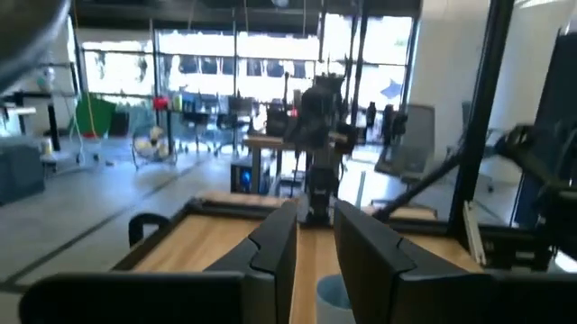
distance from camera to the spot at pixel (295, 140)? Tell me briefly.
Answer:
About 58 centimeters from the camera.
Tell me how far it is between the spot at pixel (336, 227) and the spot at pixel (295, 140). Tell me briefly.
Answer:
About 49 centimeters.
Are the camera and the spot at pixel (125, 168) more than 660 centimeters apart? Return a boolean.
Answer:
False
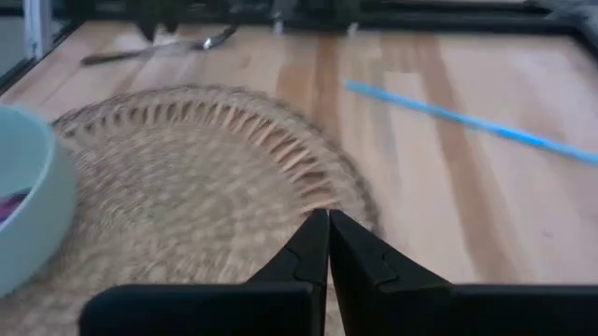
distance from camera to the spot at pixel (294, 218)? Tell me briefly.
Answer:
About 24 centimeters from the camera.
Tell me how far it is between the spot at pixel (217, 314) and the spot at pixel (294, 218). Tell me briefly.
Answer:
About 20 centimeters.
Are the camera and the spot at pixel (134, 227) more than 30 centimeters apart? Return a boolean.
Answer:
False
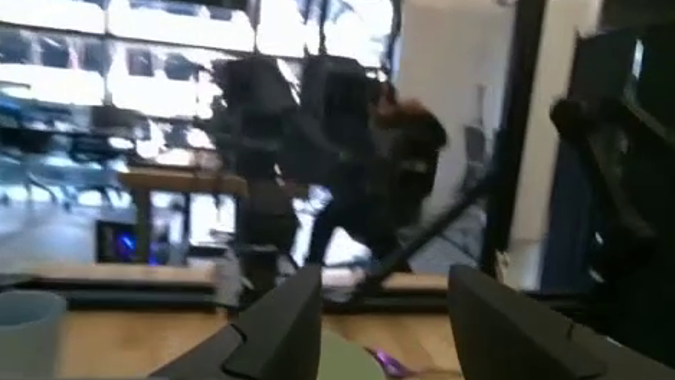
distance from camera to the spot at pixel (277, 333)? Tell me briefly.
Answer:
About 7 centimeters from the camera.
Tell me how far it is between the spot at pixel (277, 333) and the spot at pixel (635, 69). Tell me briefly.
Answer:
About 316 centimeters.
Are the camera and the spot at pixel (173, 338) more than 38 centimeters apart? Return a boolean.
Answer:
True
